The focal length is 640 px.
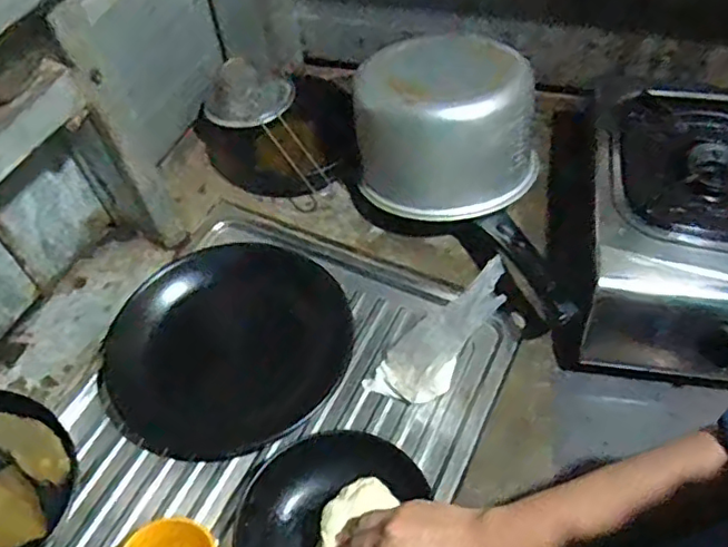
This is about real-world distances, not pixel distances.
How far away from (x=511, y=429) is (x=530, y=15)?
0.537m

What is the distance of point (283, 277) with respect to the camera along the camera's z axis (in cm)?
76.4

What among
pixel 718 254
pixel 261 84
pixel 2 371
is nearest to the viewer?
pixel 718 254

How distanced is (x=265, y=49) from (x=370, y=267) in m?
0.315

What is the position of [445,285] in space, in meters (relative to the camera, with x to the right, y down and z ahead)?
(0.099, 0.016, 0.768)

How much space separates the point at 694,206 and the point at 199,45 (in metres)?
0.616

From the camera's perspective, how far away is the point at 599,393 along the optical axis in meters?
0.686

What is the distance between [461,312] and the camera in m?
0.595

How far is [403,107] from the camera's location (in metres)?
0.705

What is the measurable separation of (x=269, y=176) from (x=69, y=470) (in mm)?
408

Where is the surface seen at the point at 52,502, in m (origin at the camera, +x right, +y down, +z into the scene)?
(-0.284, 0.213, 0.616)

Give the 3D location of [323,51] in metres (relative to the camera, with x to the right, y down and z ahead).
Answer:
(-0.052, -0.306, 0.950)

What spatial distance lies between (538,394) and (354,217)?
0.321 m

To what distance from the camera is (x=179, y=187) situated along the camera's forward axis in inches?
34.83

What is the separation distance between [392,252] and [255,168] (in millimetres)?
207

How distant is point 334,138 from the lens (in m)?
0.889

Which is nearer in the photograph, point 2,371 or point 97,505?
point 97,505

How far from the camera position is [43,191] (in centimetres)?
72.1

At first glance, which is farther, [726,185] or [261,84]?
[261,84]

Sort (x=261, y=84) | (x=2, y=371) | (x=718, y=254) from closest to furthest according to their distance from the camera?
(x=718, y=254)
(x=2, y=371)
(x=261, y=84)

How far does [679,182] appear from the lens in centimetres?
70.0

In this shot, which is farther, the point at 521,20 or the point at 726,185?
the point at 521,20

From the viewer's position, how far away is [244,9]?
84.3cm
